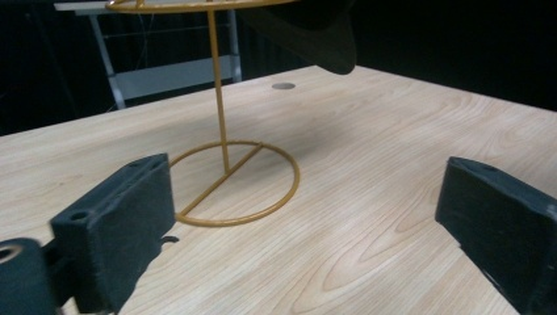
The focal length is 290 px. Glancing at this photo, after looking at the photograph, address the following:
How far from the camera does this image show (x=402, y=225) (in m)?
0.248

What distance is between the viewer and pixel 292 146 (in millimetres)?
377

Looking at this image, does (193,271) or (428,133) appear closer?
(193,271)

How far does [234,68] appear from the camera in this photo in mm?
1855

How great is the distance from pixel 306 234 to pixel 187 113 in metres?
0.333

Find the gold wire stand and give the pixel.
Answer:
[226, 177]

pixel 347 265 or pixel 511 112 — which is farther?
pixel 511 112

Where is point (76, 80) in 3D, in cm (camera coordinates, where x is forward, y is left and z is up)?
(153.4, 109.0, 41.7)

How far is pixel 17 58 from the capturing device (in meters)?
1.326

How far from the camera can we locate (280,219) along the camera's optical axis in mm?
259

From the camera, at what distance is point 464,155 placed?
0.346m

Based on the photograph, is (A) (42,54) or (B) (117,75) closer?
(A) (42,54)

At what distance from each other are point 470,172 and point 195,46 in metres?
2.162

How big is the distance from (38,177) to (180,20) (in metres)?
1.806

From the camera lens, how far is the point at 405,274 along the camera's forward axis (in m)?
0.205

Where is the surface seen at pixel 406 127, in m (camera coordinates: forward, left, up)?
(0.418, -0.191, 0.043)

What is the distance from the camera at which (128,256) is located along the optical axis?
2.73 inches

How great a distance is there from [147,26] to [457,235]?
2031mm
